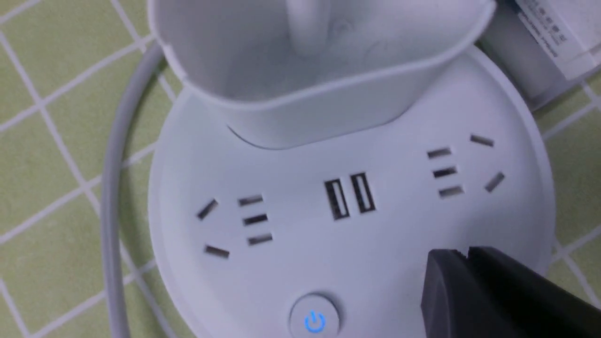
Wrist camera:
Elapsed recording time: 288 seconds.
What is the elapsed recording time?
The elapsed recording time is 288 seconds.
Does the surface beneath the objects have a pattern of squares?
Yes, the surface has a pattern of squares.
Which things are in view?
A round white device with a button and an attached container, a cable, a grey and white object, a tiled surface and part of a dark gripper are in view.
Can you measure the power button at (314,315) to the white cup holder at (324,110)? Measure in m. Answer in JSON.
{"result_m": 0.066}
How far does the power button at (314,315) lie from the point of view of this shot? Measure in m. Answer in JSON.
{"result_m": 0.129}
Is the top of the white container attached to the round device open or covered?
Open.
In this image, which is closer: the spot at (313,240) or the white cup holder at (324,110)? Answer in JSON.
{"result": "white cup holder at (324,110)"}
